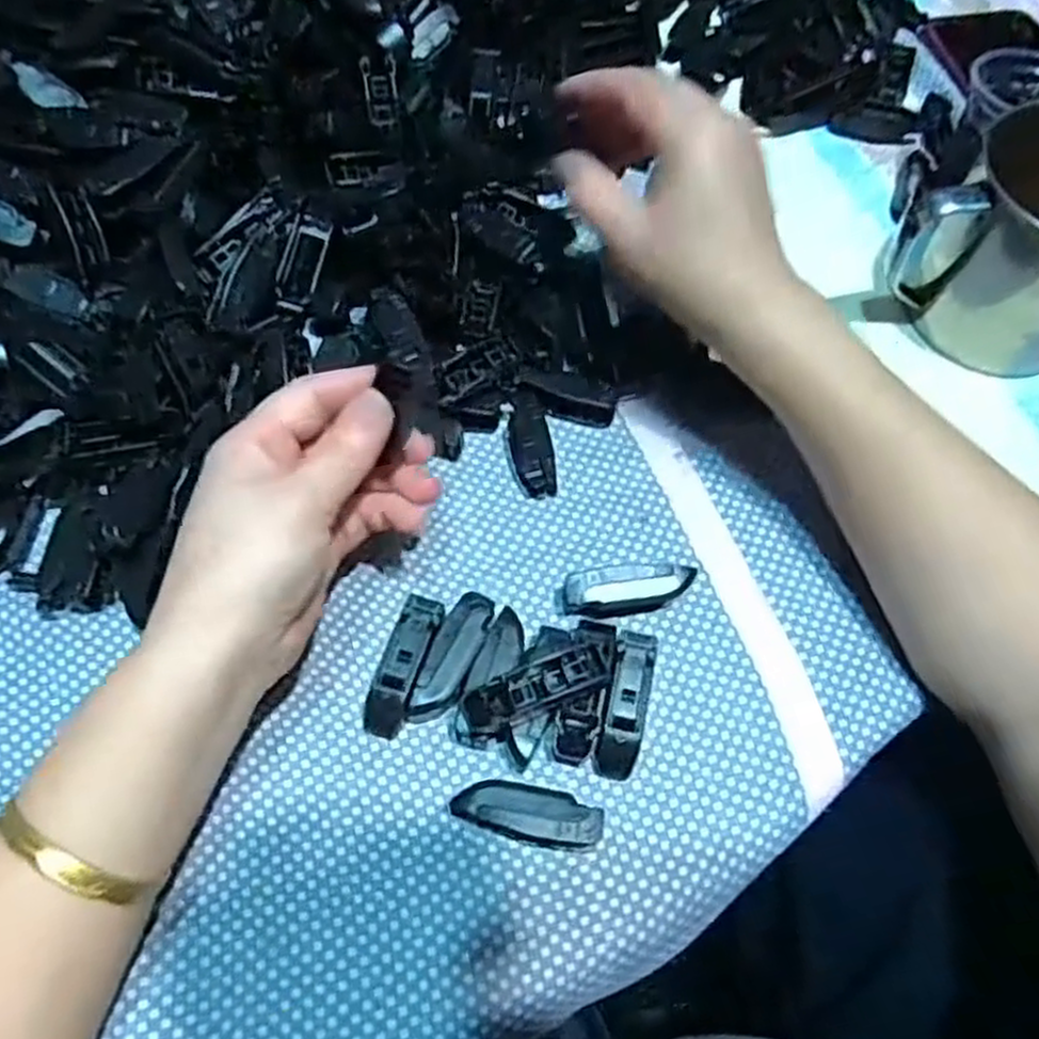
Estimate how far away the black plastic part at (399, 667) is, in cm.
33.7
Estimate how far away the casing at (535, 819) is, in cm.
31.1
